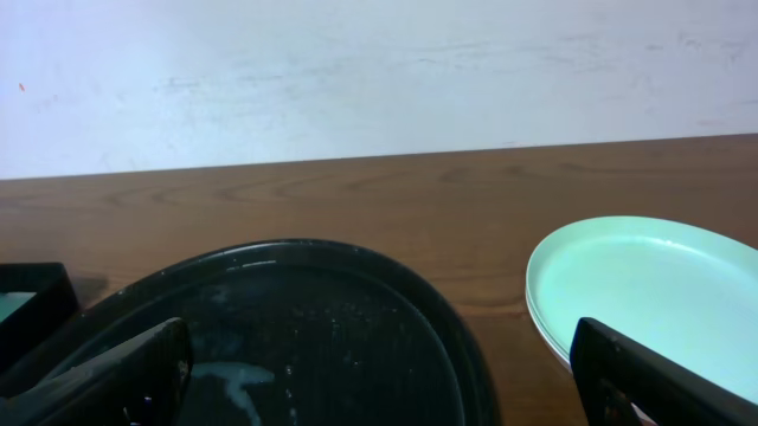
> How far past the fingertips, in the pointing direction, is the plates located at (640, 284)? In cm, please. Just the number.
17.9
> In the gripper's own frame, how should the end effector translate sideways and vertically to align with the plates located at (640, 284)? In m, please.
right 0.207, down 0.106
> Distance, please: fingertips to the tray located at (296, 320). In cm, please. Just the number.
24.6
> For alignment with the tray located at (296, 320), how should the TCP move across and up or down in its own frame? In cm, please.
left 6.8, down 14.7
